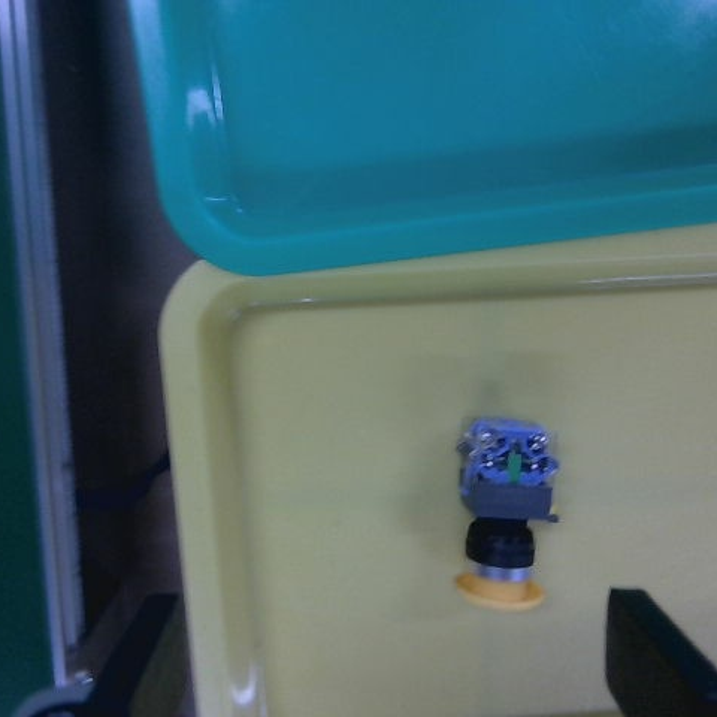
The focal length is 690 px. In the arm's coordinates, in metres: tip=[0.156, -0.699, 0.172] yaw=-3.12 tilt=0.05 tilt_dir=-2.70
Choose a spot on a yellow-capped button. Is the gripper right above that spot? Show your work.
Yellow-capped button: at (505, 516)
Going straight down, the gripper lands at: (355, 469)
Gap right in the image ≈ 0.058 m
Gap up in the image ≈ -0.013 m
Image right, in the arm's axes = (cos(yaw), sin(yaw)) = (cos(-3.12), sin(-3.12)) = (-1.000, -0.022)
Image up, in the arm's axes = (-sin(yaw), cos(yaw)) = (0.022, -1.000)
Move = gap right × image right + gap up × image up = 0.058 × (-1.000, -0.022) + (-0.013) × (0.022, -1.000) = (-0.058, 0.012) m
New position = tip + move = (0.156, -0.699) + (-0.058, 0.012) = (0.098, -0.687) m
Distance to move = √((-0.058)² + 0.012²) = 0.059 m
Lined up (within 0.02 m)? 0.059 ≥ 0.02, so no
